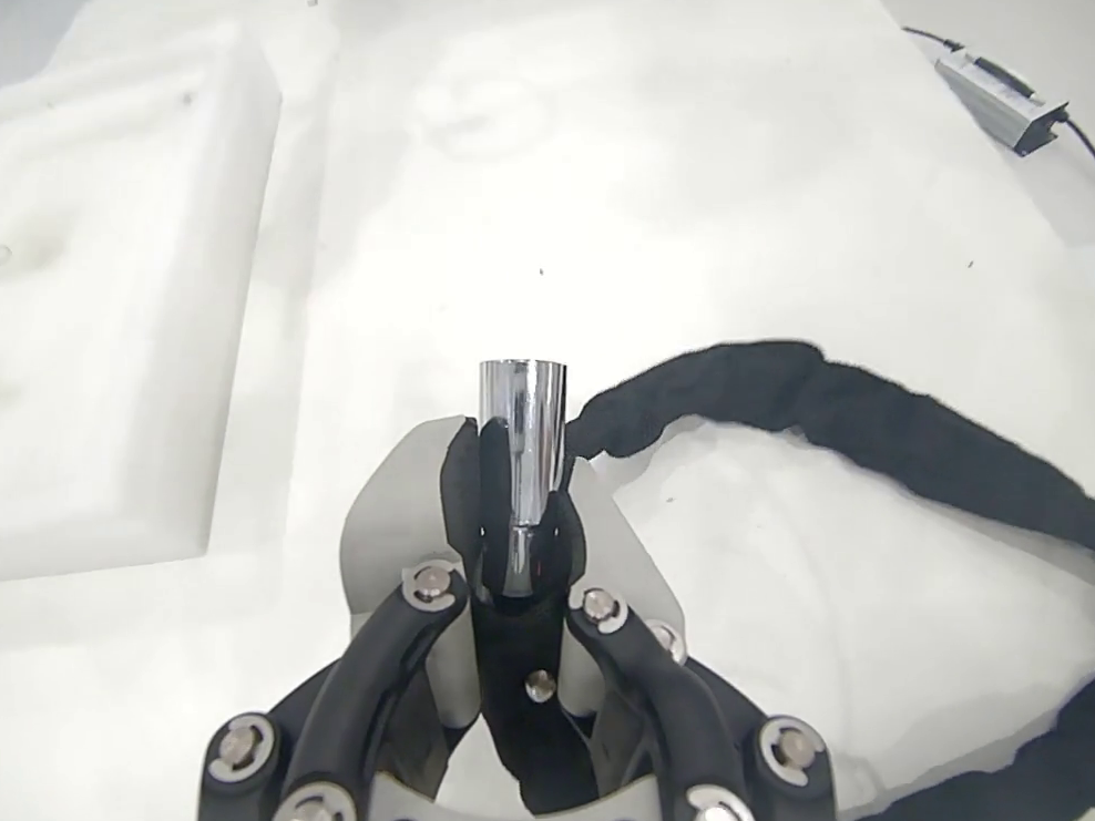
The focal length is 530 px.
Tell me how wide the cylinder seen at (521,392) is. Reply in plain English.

To fit around the cylinder seen at (521,392), the fingers should spread 1.7 centimetres.

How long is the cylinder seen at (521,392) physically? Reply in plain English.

The longest side of the cylinder seen at (521,392) is approximately 5.0 centimetres.

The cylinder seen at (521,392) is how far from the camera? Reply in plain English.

The cylinder seen at (521,392) lies at roughly 11.4 centimetres from the camera.

